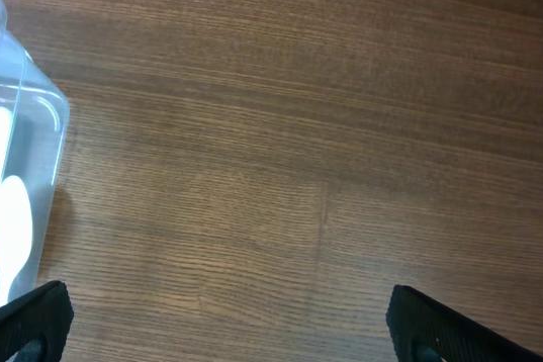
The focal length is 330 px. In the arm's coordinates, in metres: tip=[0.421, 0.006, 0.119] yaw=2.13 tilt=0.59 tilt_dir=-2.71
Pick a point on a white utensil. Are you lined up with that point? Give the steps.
White utensil: pixel (12, 227)
Where the gripper would land: (213, 260)
Gap right in the picture ≈ -0.123 m
Gap up in the picture ≈ 0.022 m
Picture right, in the arm's axes = (cos(yaw), sin(yaw)) = (cos(2.13), sin(2.13)) = (-0.531, 0.848)
Picture up, in the arm's axes = (-sin(yaw), cos(yaw)) = (-0.848, -0.531)
Move = gap right × picture right + gap up × picture up = -0.123 × (-0.531, 0.848) + 0.022 × (-0.848, -0.531) = (0.047, -0.116) m
New position = tip + move = (0.421, 0.006) + (0.047, -0.116) = (0.468, -0.110) m
Distance to move = √(0.047² + (-0.116)²) = 0.125 m
Lined up (within 0.02 m)? 0.125 ≥ 0.02, so no
